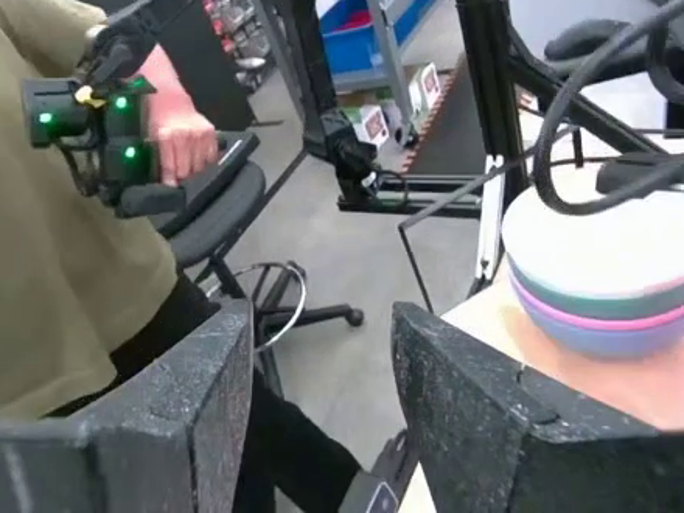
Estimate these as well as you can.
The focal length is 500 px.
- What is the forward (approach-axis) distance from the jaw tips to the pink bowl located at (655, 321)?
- Approx. 0.228 m.
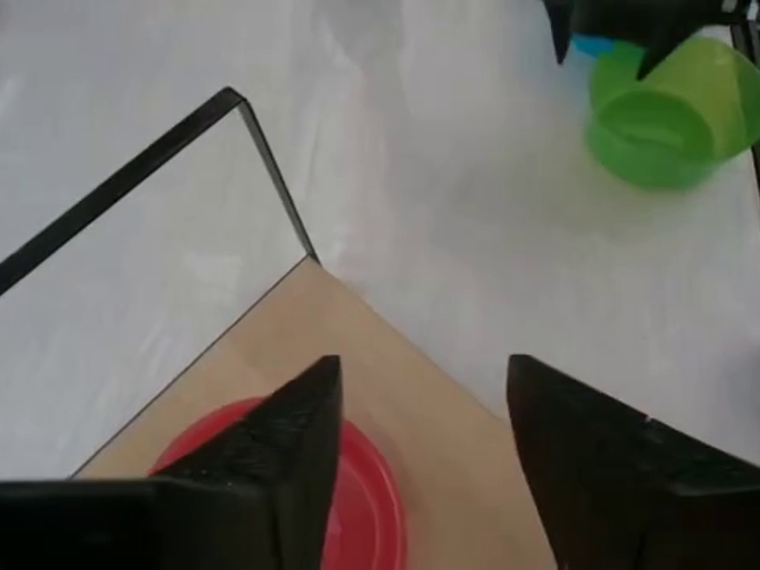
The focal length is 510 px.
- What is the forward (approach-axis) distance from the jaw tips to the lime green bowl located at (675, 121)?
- Approx. 0.323 m.
